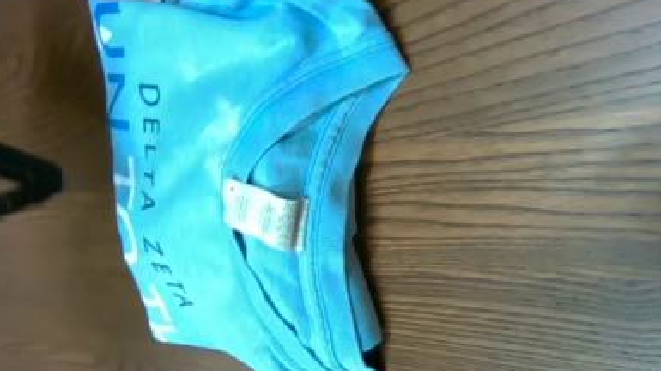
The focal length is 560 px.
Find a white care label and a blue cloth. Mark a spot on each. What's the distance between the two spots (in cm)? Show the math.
White care label: pixel (263, 215), depth ~ 28.2 cm
Blue cloth: pixel (251, 62), depth ~ 27.3 cm
Offset in the image plane ~ 7.4 cm
Depth offset = 28.2 - 27.3 = 0.9 cm
Distance = sqrt(offset in the image plane**2 + depth offset**2) = sqrt(7.4**2 + 0.9**2) = 7.5 cm
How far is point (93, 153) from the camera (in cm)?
45.2
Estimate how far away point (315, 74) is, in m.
0.27
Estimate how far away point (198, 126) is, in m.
0.29
